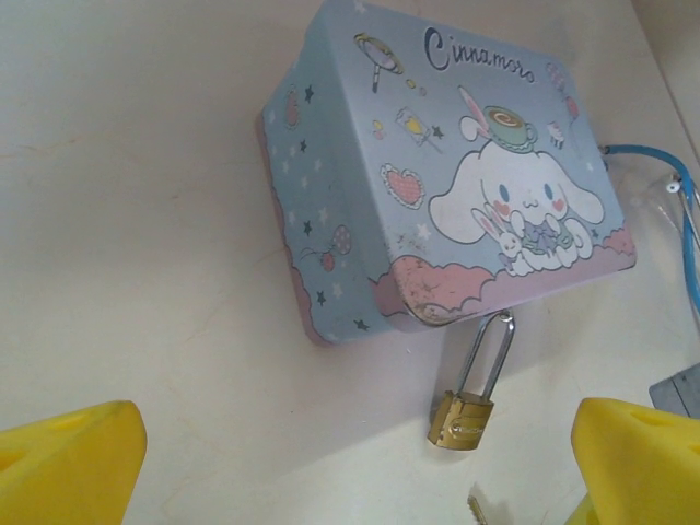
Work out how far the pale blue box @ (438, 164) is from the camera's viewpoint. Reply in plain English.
Looking through the camera, the pale blue box @ (438, 164) is about 16.4 cm away.

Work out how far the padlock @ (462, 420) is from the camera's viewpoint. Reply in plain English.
Looking through the camera, the padlock @ (462, 420) is about 20.8 cm away.

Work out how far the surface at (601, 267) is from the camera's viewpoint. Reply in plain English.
Looking through the camera, the surface at (601, 267) is about 20.7 cm away.

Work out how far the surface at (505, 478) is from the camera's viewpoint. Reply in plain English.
Looking through the camera, the surface at (505, 478) is about 23.5 cm away.

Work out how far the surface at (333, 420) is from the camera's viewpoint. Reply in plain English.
Looking through the camera, the surface at (333, 420) is about 19.1 cm away.

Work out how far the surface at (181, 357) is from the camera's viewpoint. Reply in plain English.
Looking through the camera, the surface at (181, 357) is about 16.5 cm away.

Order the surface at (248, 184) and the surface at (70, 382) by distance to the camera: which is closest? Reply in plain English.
Of the surface at (248, 184) and the surface at (70, 382), the shallower in depth is the surface at (70, 382).

